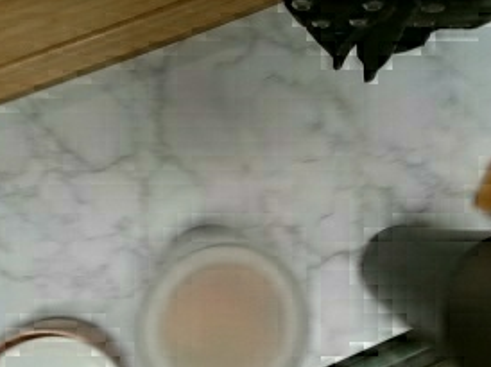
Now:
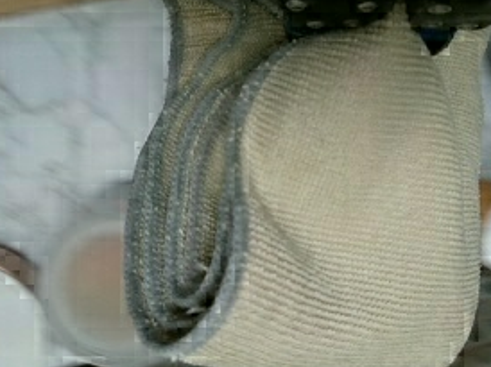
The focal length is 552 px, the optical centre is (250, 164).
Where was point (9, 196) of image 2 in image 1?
[82, 264]
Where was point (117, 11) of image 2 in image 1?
[169, 52]
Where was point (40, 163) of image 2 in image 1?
[110, 223]
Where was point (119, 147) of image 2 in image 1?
[190, 192]
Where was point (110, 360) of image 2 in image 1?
out of view
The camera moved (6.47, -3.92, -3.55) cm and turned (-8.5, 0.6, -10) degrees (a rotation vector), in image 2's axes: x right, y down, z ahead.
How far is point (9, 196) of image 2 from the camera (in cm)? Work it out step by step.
Same point in image 1: (82, 264)
Lens distortion: small
Corrected for the turn = (82, 264) rotated by (8.5, -0.6, 10) degrees = (70, 151)
Shift in x = 70 − 9 = 61 px
Pixels from centre = 70 − 250 = -180 px
Depth = (focal length × move right − pixels from centre × move ahead) / shift = (552 × 6.47 − (-180) × (-3.55)) / 61 = (3571.44 − 639) / 61 = 2932.44 / 61 = 48.1 cm
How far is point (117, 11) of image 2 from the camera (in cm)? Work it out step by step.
Same point in image 1: (169, 52)
Lens distortion: small
Corrected for the turn = (169, 52) rotated by (8.5, -0.6, 10) degrees = (188, -50)
Shift in x = 188 − 117 = 71 px
Pixels from centre = 188 − 250 = -62 px
Depth = (focal length × move right − pixels from centre × move ahead) / shift = (552 × 6.47 − (-62) × (-3.55)) / 71 = (3571.44 − 220.1) / 71 = 3351.34 / 71 = 47.2 cm
